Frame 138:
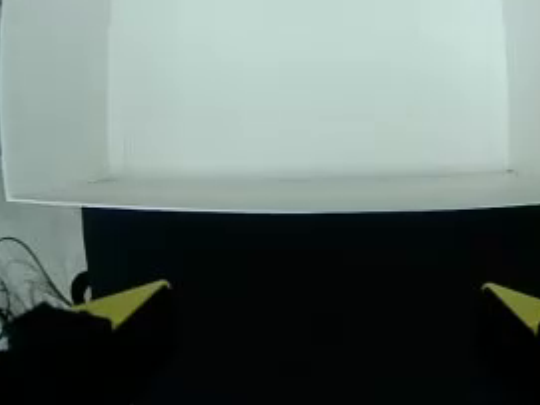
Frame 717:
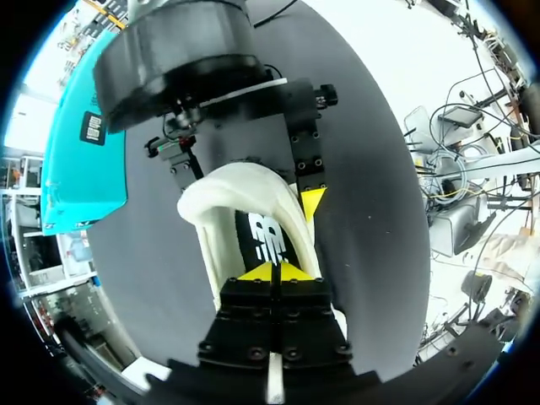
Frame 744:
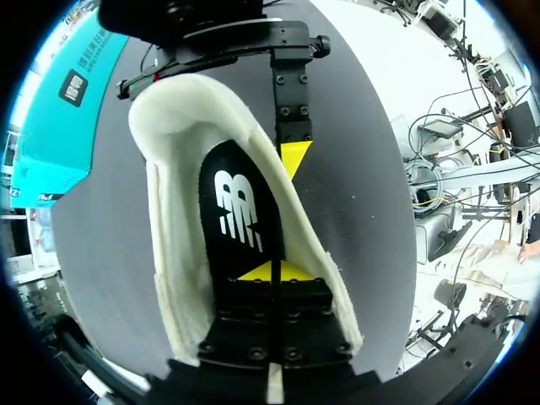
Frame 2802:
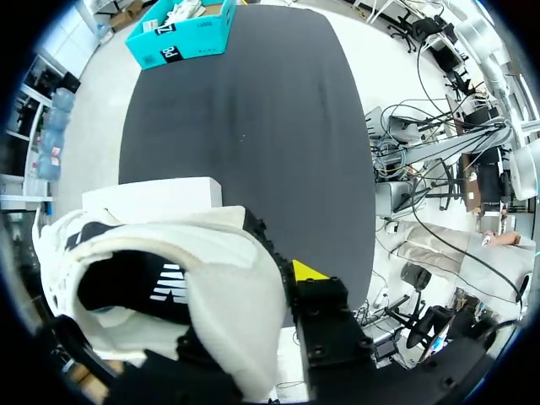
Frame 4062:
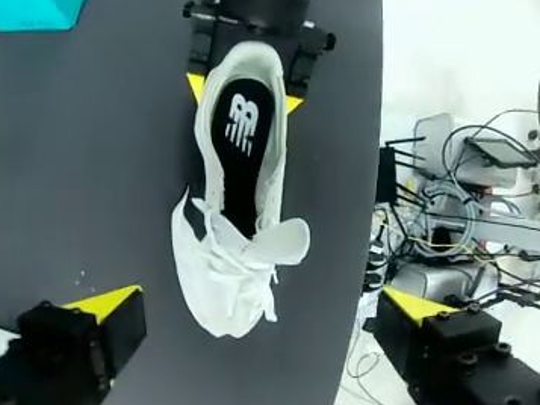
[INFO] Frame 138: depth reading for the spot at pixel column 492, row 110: 31.8cm
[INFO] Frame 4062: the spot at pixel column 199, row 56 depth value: 28.5cm
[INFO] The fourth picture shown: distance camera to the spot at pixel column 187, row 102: 37.0cm
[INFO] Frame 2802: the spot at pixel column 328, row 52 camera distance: 43.9cm
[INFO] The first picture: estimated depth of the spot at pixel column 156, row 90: 35.6cm
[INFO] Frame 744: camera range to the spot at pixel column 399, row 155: 16.7cm
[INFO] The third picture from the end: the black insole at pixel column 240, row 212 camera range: 12.3cm
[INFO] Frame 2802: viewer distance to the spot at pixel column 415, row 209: 99.3cm
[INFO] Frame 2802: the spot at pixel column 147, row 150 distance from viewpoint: 35.2cm
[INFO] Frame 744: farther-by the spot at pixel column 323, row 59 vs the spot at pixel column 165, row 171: 9.0cm
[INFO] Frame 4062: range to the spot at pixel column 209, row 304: 30.6cm
